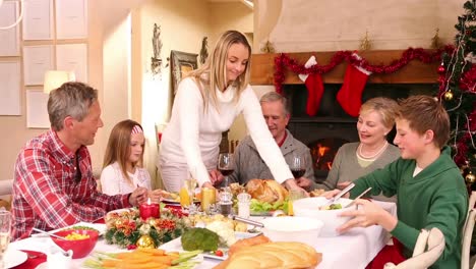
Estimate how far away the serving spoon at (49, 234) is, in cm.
165.2
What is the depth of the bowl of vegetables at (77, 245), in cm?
164.2
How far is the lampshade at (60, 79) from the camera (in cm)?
575.0
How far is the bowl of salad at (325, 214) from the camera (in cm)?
200.8
